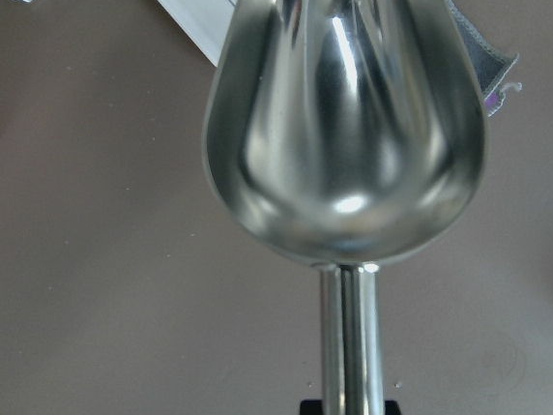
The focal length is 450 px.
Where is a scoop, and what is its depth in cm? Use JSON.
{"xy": [344, 125], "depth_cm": 13.8}
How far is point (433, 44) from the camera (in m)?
0.162
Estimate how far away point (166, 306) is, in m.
0.359
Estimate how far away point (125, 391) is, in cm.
37.3
